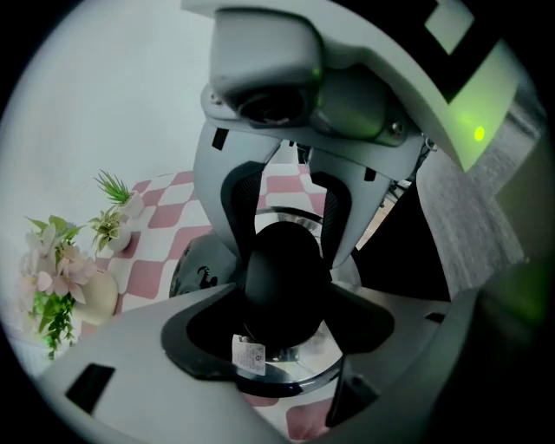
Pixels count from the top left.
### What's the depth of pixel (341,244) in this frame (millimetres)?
102 millimetres

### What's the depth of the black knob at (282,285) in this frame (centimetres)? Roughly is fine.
8 centimetres

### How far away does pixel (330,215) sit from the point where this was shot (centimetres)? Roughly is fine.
10 centimetres

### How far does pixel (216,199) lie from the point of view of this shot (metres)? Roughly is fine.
0.09 metres

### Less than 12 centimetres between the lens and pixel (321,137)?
yes

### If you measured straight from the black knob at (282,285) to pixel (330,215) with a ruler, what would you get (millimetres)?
64 millimetres

